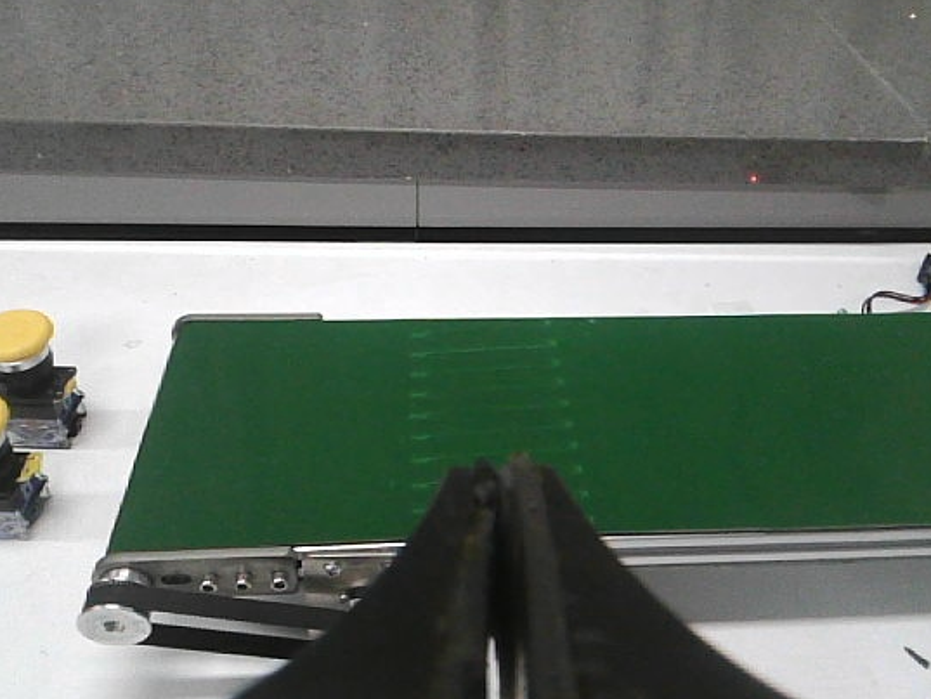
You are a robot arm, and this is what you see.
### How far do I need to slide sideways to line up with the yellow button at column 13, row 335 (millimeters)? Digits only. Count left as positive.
242

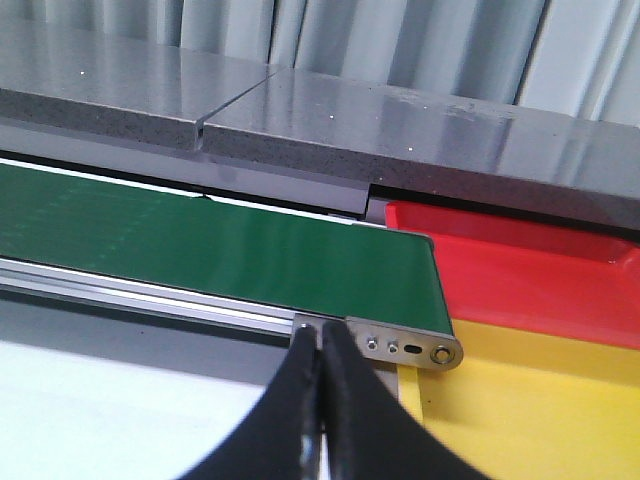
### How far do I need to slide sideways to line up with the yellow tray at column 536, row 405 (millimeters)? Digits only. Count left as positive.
-163

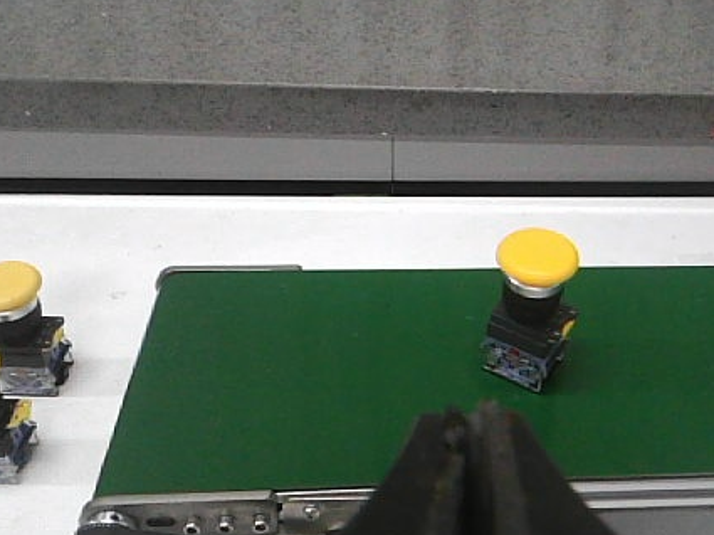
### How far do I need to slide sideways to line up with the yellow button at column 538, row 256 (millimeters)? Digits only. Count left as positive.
-37

